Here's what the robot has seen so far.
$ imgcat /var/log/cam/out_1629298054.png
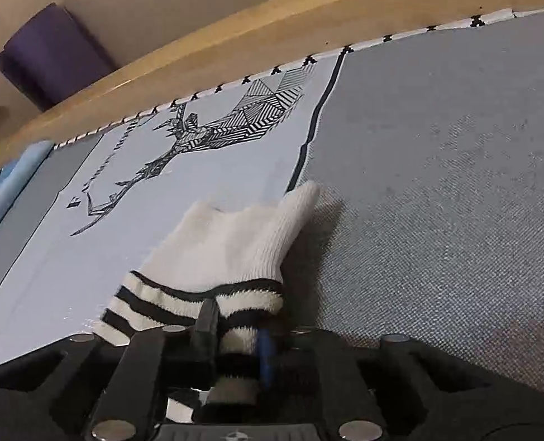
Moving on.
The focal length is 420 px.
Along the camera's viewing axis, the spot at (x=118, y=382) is 2.7 in out.
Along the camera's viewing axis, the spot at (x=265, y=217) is 6.2 in out.
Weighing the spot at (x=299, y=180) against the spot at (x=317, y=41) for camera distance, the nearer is the spot at (x=299, y=180).
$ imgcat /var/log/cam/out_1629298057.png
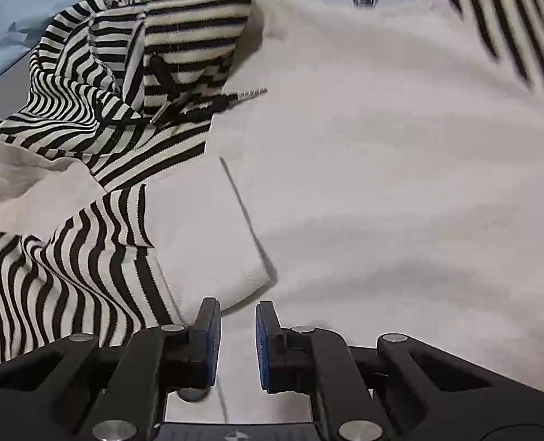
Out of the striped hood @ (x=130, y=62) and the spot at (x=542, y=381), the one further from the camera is the striped hood @ (x=130, y=62).
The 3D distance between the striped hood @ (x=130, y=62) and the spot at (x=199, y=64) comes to 2.3 in.
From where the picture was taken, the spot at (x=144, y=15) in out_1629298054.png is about 29.9 in away.
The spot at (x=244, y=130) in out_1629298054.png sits 10.8 in from the camera.
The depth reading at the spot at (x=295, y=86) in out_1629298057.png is 11.1 in.
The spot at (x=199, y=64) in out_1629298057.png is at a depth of 11.4 in.
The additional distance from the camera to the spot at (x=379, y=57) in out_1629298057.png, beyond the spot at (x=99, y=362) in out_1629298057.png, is 7.3 in.
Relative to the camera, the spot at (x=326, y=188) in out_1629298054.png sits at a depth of 7.6 in.
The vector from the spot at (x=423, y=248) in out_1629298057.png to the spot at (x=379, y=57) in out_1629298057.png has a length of 5.5 in.
